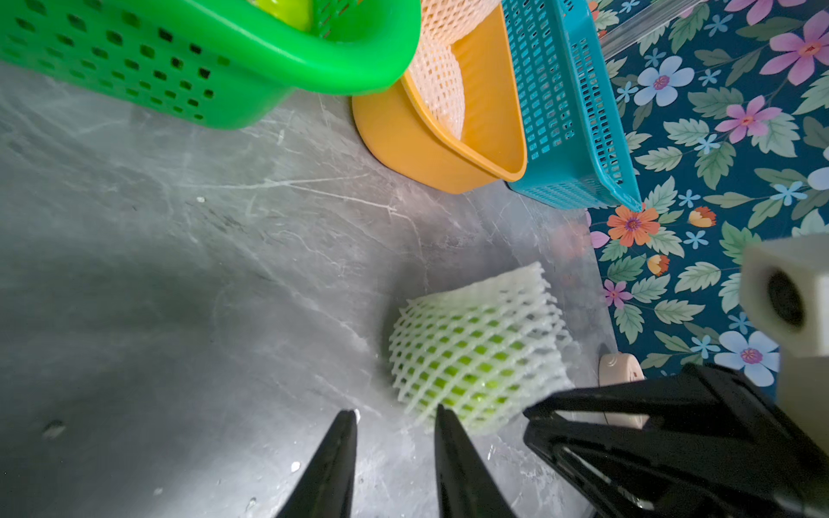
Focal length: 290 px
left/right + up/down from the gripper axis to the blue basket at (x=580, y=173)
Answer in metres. To line the gripper up with the blue basket at (x=580, y=173) in its own frame, it should move 0.191 metres to the right and 0.027 metres up.
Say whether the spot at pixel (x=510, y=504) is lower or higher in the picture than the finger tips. The spot at pixel (x=510, y=504) is lower in the picture.
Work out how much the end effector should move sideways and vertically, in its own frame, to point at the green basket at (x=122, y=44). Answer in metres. The gripper should go 0.086 metres to the left and 0.104 metres up.
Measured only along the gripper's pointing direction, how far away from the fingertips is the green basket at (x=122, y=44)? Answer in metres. Estimated 0.046 metres.
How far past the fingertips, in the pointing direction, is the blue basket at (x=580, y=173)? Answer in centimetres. 25.1 centimetres or so.
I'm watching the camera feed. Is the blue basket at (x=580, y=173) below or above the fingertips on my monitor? The blue basket at (x=580, y=173) appears above the fingertips in the photo.
